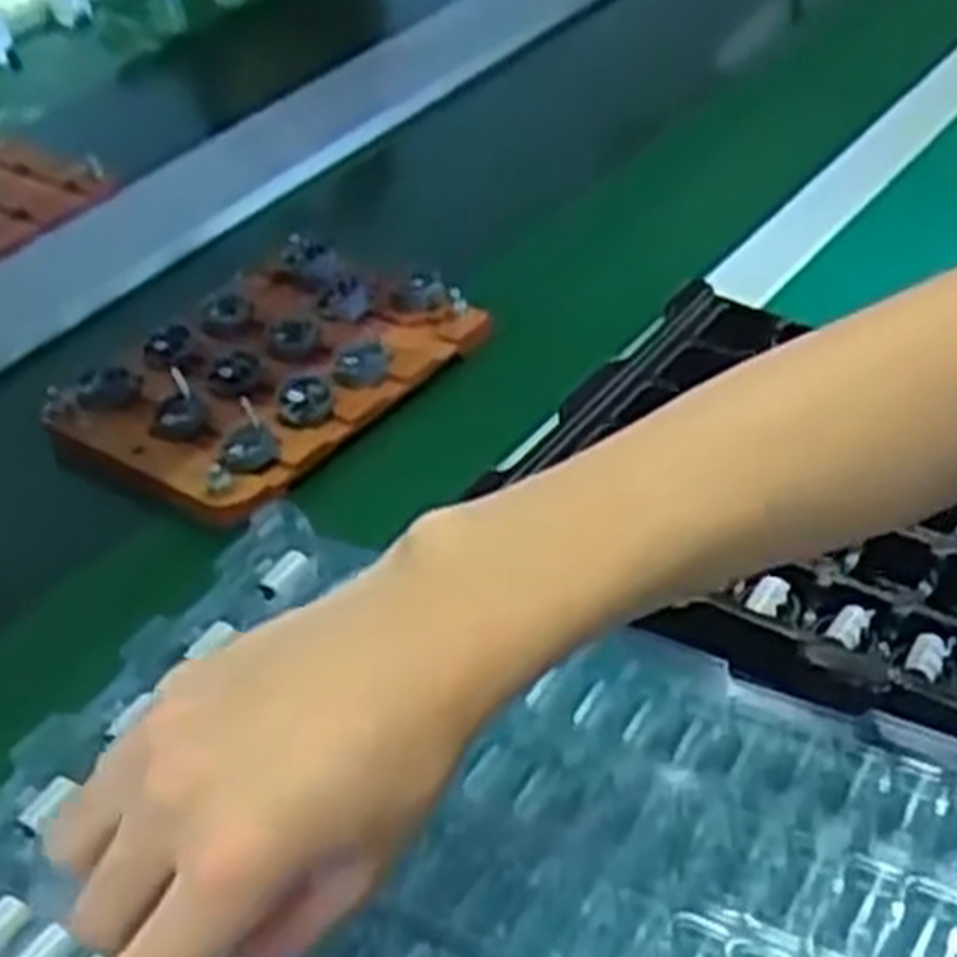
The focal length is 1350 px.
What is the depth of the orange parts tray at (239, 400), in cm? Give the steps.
Edge pixels: (106, 477), (431, 273)
True span ≈ 20.0 cm
Span in pixels = sqrt((431 - 106)^2 + (477 - 273)^2) = 384 px
Distance from the camera = focal length * true span / span in pixels = 1350 * 20.0 / 384 = 70.3 cm
